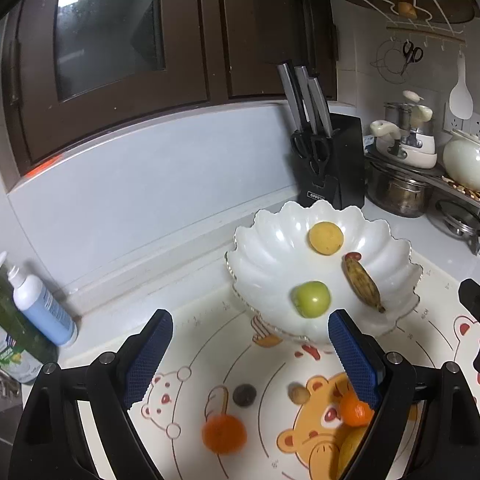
Question: Edge to edge, how wide is the green fruit at x=311, y=299?
Answer: Approx. 5.0 cm.

Question: Edge to edge, how wide is the yellow-orange fruit at x=326, y=237?
Answer: Approx. 5.9 cm.

Question: distance camera the bear-print mat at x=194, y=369
Answer: Approx. 25.3 cm.

Question: Between the small nut-like fruit at x=299, y=394 and the red date, what's closest to the camera?
Answer: The small nut-like fruit.

Question: Say the depth of the yellow-orange fruit at x=326, y=237.
Answer: Approx. 35.8 cm.

Question: What's the z-distance of the white scalloped bowl from the camera?
Answer: Approx. 37.7 cm.

Question: Depth-wise, which is further back, the black knife block or the green fruit at x=311, y=299?
Answer: The black knife block.

